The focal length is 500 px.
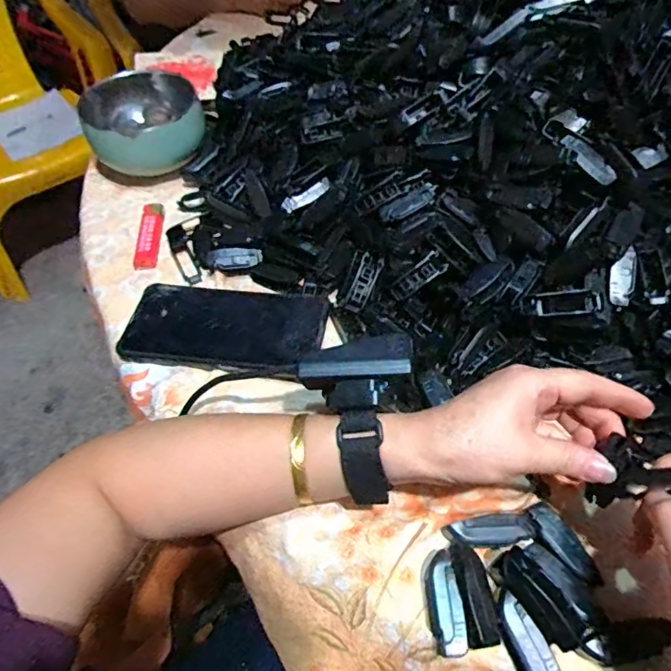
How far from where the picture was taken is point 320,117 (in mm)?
486

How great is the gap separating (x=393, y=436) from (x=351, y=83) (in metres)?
0.354

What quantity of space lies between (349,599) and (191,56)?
2.069 ft

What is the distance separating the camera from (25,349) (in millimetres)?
1358

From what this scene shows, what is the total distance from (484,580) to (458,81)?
384 millimetres

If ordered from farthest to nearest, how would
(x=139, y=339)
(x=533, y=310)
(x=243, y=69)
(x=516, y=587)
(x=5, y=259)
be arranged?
(x=5, y=259)
(x=243, y=69)
(x=139, y=339)
(x=533, y=310)
(x=516, y=587)

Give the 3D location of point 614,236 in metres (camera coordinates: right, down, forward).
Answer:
(0.199, -0.071, 0.355)

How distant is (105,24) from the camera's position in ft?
3.825

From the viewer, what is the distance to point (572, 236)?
0.368m

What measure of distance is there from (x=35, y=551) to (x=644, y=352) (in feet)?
1.349

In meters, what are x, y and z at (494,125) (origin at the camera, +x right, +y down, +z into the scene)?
(0.128, -0.168, 0.399)

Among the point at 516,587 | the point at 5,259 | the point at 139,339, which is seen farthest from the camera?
the point at 5,259

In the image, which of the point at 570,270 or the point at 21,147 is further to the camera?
the point at 21,147

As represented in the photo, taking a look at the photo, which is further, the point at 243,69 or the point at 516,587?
the point at 243,69

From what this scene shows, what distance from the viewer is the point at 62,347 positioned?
53.37 inches

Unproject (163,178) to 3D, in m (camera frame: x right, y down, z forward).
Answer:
(-0.184, -0.168, 0.534)

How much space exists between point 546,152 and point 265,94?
29.1 cm

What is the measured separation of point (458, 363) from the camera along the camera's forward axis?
0.374 metres

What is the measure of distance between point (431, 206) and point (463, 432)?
8.69 inches

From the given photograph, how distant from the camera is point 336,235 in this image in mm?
437

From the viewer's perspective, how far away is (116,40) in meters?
1.188

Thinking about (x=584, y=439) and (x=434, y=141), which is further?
(x=434, y=141)

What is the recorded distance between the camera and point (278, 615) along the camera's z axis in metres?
0.331
